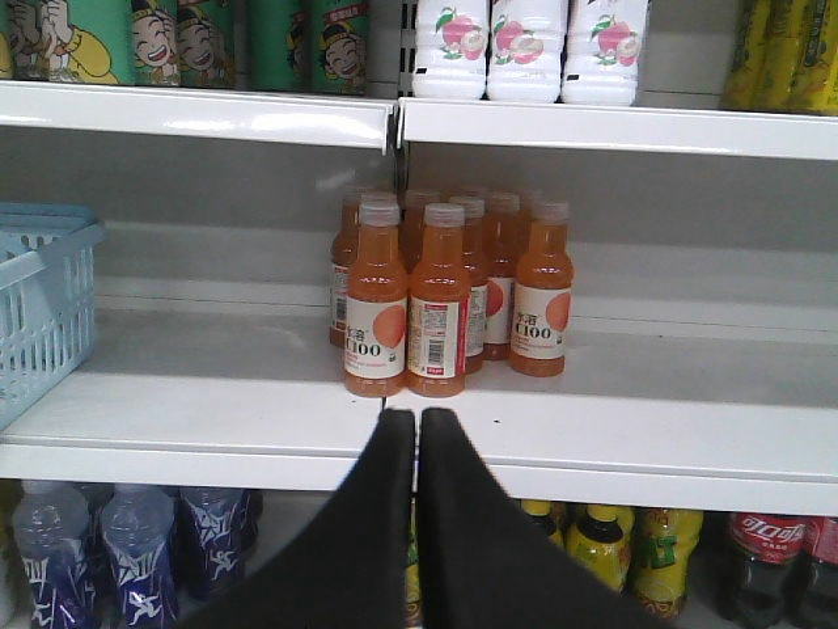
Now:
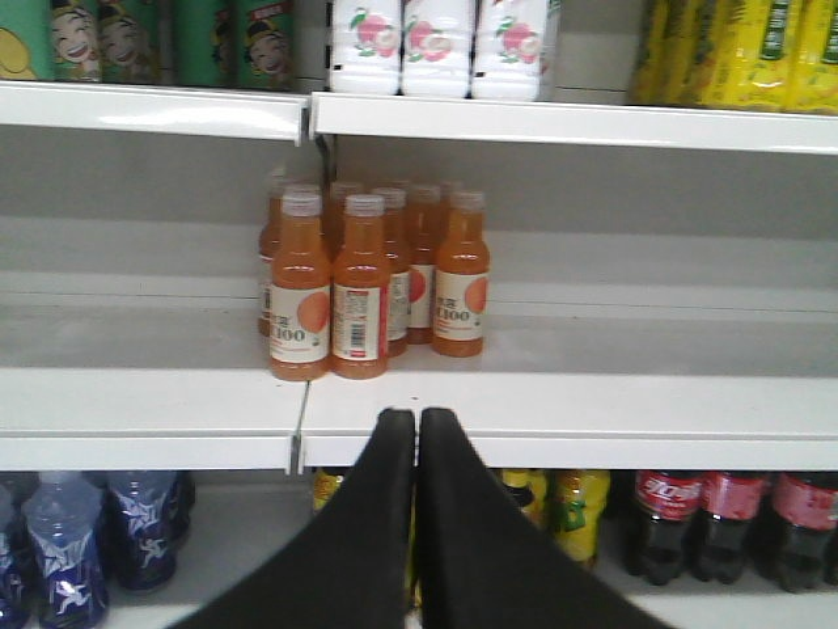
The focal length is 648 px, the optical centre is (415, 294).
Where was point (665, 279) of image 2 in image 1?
[765, 297]
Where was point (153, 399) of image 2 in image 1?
[227, 411]
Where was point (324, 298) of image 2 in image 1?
[400, 311]
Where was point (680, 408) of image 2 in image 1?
[789, 442]
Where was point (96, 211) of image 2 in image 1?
[175, 219]
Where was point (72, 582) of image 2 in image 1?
[145, 593]
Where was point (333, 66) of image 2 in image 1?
[416, 69]
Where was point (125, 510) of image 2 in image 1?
[196, 521]
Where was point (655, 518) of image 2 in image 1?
[752, 559]
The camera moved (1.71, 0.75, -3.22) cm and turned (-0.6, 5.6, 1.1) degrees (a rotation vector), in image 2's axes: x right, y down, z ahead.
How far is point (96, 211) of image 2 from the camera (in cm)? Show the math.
Same point in image 1: (175, 219)
Lens distortion: small
With the camera's turn undone = (175, 219) rotated by (0.6, -5.6, -1.1) degrees = (98, 214)
Shift in y = 214 − 211 = 3 px, too small to triangulate
Depth by eye ≈ 85.7 cm
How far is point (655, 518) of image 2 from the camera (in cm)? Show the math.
Same point in image 1: (752, 559)
Lens distortion: small
With the camera's turn undone = (752, 559) rotated by (0.6, -5.6, -1.1) degrees = (679, 534)
Shift in x = 679 − 655 = 24 px
Pixels from centre = 679 − 415 = 264 px
Depth = (focal length × move right − pixels from centre × move ahead) ÷ shift = (648 × 1.71 − 264 × (-3.22)) ÷ 24 = (1108.08 − (-850.08)) ÷ 24 = 1958.16 ÷ 24 = 81.6 cm
